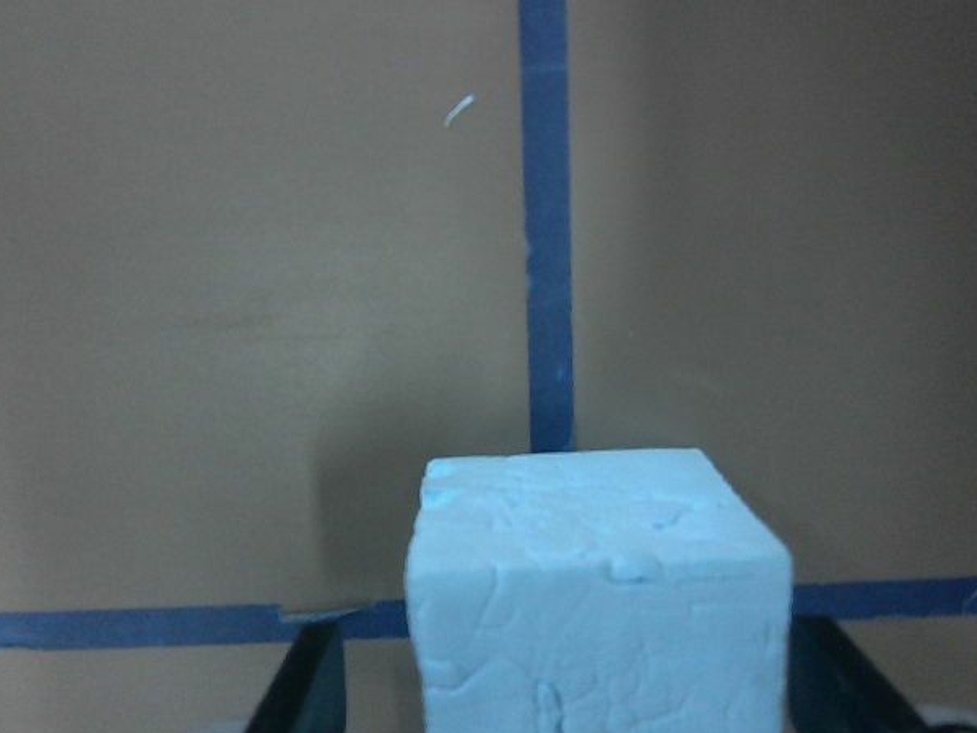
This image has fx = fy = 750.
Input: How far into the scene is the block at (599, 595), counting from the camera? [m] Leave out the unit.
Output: 0.113
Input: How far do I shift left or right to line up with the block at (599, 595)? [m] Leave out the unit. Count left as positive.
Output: -0.002
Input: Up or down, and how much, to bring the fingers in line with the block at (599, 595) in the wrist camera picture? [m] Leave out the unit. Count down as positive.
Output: -0.028
